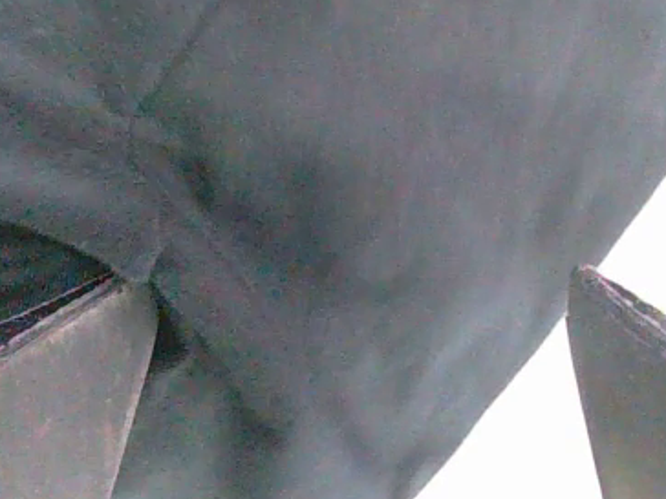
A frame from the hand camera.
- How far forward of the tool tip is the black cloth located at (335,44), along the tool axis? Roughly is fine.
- Approx. 0.03 meters
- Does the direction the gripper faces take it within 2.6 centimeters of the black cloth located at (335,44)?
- No
